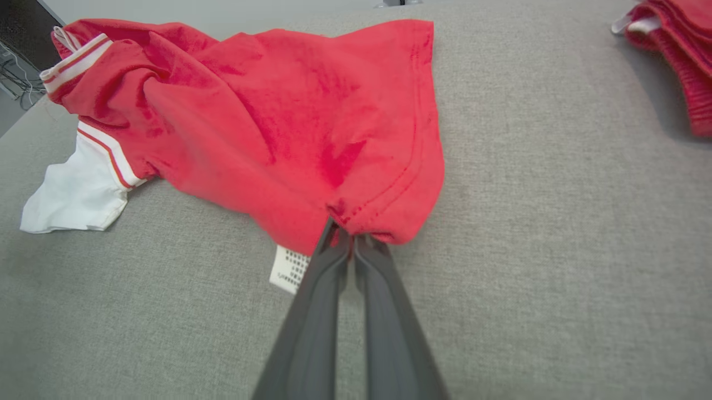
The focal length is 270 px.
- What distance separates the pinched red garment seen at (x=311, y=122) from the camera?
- 21cm
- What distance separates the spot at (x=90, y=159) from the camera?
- 25cm
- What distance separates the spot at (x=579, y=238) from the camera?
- 14cm
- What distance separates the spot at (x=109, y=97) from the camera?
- 25cm
